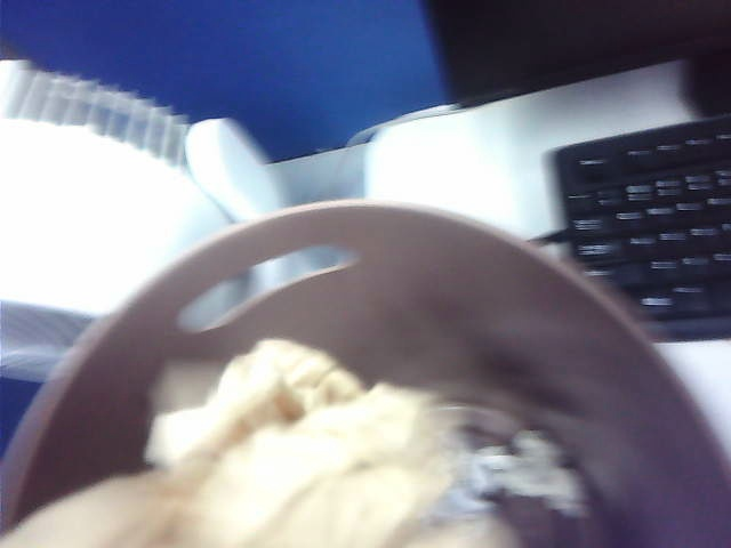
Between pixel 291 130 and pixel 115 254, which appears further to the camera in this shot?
pixel 291 130

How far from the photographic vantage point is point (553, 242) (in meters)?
0.39

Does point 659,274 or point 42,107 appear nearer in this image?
point 42,107

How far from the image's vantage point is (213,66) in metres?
0.47

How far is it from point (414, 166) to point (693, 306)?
244mm

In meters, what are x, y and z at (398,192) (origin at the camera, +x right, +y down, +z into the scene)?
(0.020, -0.074, 0.460)

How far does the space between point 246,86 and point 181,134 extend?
0.627ft

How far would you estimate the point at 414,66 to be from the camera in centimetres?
45.9

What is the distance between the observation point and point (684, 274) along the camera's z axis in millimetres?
338

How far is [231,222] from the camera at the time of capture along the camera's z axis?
32.0cm

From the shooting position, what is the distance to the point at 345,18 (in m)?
0.42

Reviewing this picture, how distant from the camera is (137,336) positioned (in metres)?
0.17

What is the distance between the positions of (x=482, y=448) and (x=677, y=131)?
0.26 meters

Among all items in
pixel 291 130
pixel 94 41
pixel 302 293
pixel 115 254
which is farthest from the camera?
pixel 291 130

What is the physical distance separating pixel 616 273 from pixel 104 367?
312mm

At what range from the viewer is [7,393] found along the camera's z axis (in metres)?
0.42

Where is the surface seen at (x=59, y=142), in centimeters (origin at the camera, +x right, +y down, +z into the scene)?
(-16.2, -6.9, 26.9)

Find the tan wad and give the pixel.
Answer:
(310, 446)
